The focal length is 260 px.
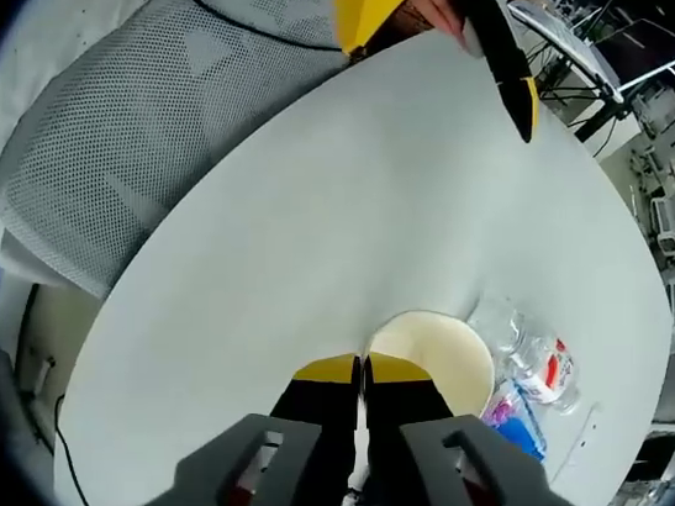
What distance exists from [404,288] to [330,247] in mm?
68

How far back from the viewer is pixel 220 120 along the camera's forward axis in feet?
0.69

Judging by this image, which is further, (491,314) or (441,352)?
(491,314)

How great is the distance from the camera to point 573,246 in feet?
0.79

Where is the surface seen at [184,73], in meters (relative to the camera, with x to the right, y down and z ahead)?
(-0.136, -0.149, 0.153)

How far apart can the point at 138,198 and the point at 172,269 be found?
8.2 centimetres

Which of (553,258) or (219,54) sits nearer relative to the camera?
(219,54)

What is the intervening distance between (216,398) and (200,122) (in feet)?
0.78

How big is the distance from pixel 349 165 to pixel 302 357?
0.17m

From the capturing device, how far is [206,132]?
208 millimetres

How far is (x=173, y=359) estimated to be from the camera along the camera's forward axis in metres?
0.17

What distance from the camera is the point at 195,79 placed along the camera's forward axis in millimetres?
165

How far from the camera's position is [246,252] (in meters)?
0.20

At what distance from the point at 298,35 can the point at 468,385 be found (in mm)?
327

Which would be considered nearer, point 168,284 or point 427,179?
point 168,284

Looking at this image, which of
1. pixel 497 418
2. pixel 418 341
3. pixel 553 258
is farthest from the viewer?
pixel 553 258

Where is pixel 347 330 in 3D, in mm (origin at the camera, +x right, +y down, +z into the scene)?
(7, 59, 192)

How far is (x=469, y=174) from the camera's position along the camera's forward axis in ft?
0.80

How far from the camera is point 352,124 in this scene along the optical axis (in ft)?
0.80

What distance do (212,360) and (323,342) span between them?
90 mm

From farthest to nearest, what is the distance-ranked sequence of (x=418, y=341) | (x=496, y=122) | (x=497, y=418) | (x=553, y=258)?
(x=496, y=122) > (x=553, y=258) > (x=497, y=418) > (x=418, y=341)

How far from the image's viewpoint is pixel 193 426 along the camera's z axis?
155mm

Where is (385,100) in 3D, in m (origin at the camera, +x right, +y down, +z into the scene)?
(0.053, -0.174, 0.258)
